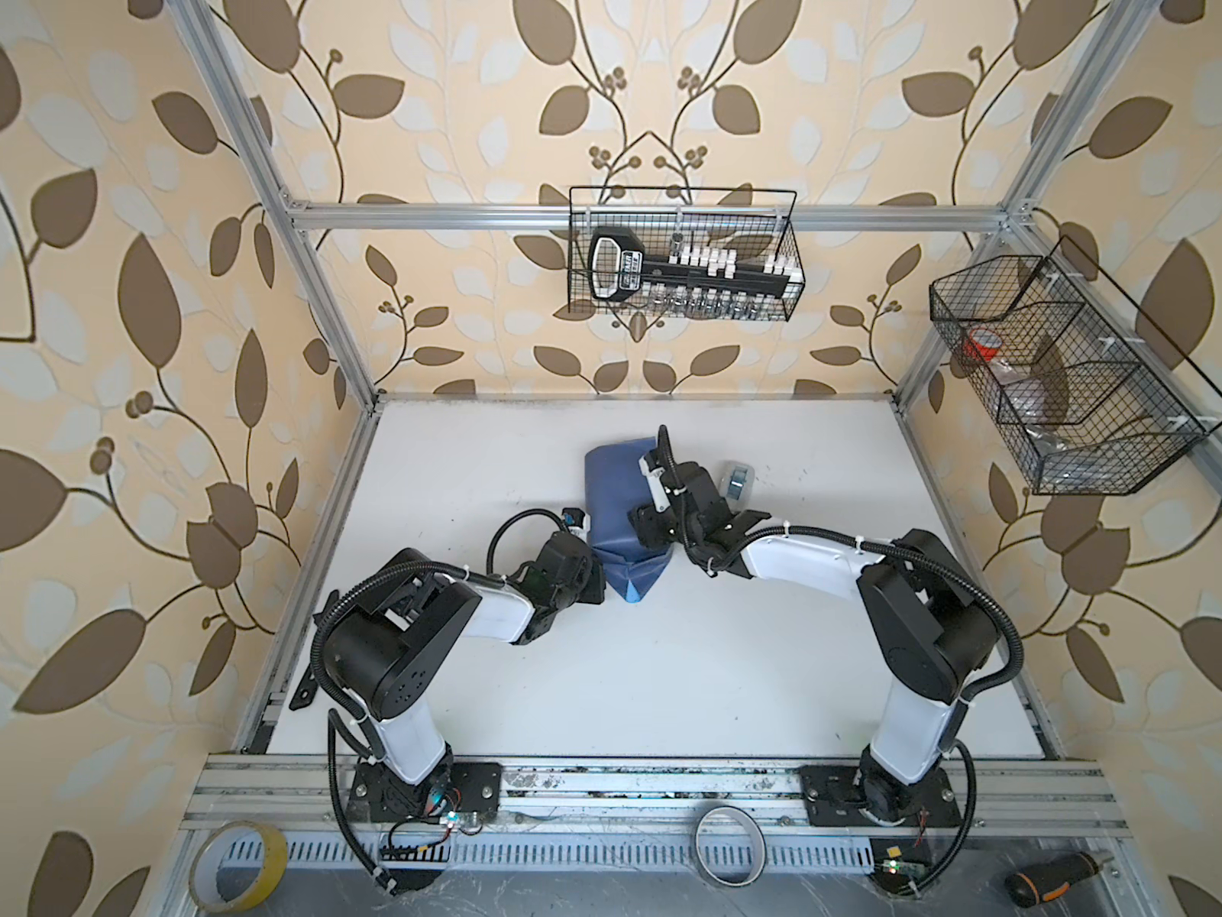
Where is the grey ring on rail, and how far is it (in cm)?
(760, 860), 71.2 cm
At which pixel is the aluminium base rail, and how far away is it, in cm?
(224, 793), 77.1 cm
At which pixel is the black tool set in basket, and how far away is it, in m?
(689, 280), 0.865 m
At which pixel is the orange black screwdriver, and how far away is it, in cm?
(1030, 886), 66.6 cm
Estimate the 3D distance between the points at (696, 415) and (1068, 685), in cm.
75.3
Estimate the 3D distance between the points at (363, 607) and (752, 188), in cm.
83.4
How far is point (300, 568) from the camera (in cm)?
102.7
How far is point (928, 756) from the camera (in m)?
0.608
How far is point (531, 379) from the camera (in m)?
1.222
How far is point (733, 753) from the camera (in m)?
0.794
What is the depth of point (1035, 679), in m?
0.890
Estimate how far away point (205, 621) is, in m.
0.779
